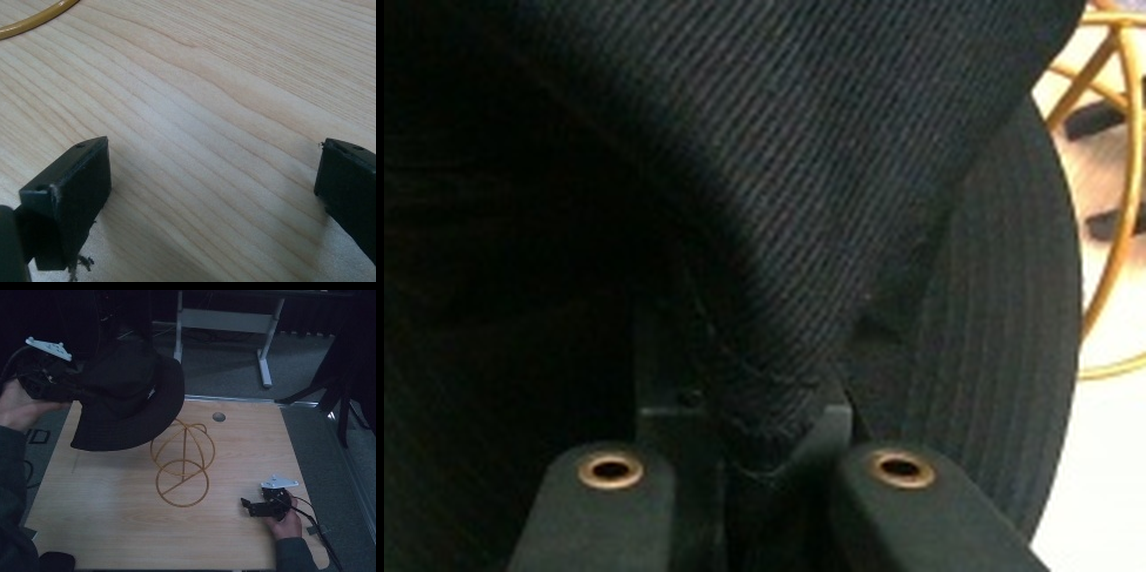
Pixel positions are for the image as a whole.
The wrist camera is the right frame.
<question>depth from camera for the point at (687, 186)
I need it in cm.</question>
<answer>About 6.6 cm.</answer>
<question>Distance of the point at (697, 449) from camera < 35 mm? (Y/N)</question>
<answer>N.</answer>
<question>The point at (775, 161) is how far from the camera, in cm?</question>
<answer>About 6.7 cm.</answer>
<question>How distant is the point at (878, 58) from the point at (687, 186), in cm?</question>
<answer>About 2.0 cm.</answer>
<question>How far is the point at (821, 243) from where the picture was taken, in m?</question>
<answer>About 0.071 m.</answer>
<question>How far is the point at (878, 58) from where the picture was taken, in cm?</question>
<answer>About 7.0 cm.</answer>
